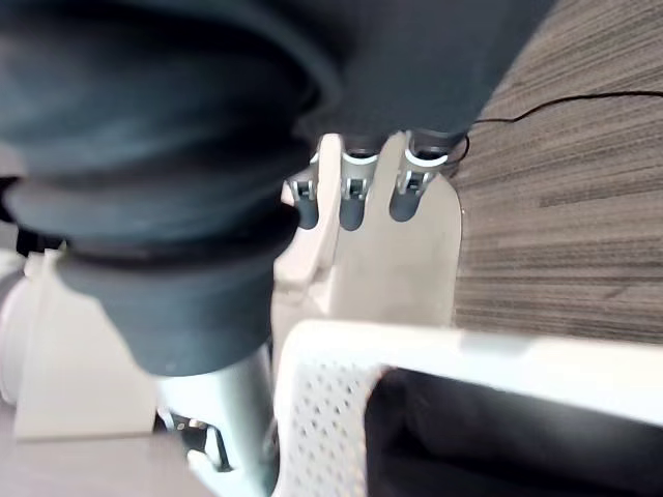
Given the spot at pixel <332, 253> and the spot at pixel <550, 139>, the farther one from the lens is the spot at pixel <550, 139>.
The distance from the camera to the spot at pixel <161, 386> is 0.074 metres.
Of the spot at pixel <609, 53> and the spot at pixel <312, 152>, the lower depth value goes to the spot at pixel <312, 152>.
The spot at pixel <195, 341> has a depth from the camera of 0.065 metres.
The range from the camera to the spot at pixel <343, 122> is 0.065 metres.
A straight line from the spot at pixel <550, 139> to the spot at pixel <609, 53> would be 0.175 metres long.
